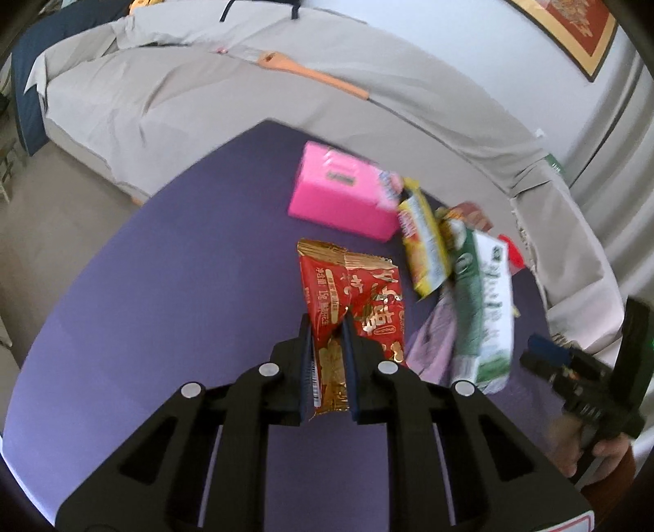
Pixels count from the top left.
Checking the spot at pixel 338,119 against the spot at pixel 377,51, the farther from the camera turns out to be the spot at pixel 377,51.
The spot at pixel 215,427 has a depth from the camera of 0.061 m.
The estimated depth of the spot at pixel 471,184 from the camera is 0.578 m.
The spot at pixel 505,149 appears at a camera distance of 0.687 m.
From where the picture was taken, the spot at pixel 122,170 is about 0.510 m away.
